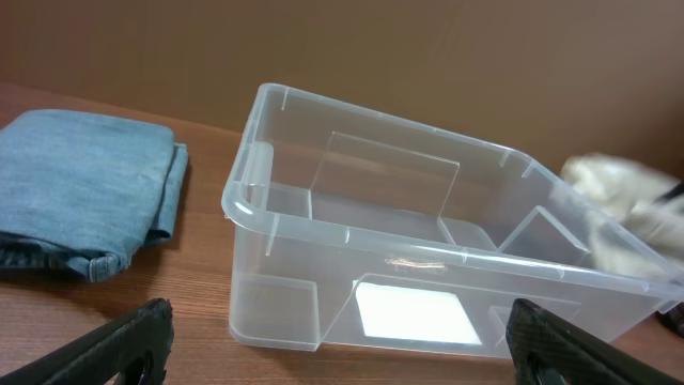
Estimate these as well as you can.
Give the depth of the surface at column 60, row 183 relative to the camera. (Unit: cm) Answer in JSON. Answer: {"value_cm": 30.1}
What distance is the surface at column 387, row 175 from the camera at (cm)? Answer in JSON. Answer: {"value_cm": 48.9}
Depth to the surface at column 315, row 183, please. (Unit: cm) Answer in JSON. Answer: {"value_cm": 48.3}
